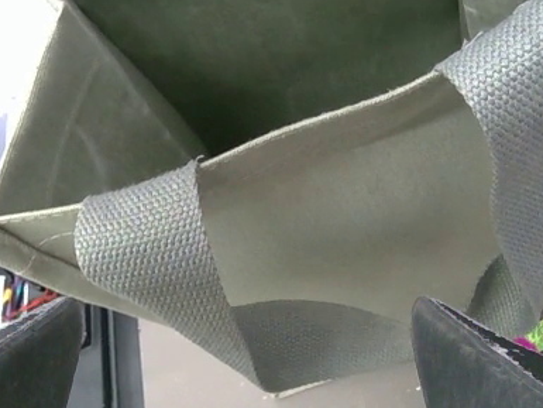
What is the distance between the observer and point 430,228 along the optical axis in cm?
20.7

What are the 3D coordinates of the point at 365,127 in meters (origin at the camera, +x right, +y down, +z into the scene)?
(0.026, -0.021, 0.156)

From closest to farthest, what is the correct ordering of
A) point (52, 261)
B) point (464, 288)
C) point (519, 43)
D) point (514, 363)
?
point (514, 363)
point (519, 43)
point (52, 261)
point (464, 288)

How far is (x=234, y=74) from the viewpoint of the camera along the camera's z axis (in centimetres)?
41.7

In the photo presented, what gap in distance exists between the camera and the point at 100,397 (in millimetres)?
479

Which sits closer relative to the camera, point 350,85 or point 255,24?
point 255,24

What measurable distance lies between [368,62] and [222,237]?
287 millimetres

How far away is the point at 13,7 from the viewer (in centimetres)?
66.4

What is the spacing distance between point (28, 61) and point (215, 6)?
1.511 feet

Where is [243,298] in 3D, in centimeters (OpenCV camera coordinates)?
(-1.1, 3.6, 20.7)

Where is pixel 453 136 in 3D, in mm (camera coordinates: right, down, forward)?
(55, -20, 169)

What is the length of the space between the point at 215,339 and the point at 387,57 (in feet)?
1.020

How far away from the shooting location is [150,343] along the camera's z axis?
1.607 ft

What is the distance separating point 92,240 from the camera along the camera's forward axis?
14.9cm

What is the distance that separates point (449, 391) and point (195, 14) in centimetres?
31.5

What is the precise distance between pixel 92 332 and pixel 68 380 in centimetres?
40.1

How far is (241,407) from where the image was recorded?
0.433 m

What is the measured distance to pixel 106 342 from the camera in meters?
0.509

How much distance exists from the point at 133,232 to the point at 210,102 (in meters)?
0.297

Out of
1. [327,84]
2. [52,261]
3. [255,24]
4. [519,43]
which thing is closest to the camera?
[519,43]

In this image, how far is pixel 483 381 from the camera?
0.103m

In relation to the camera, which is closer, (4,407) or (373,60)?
(4,407)

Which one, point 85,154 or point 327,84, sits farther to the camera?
point 327,84
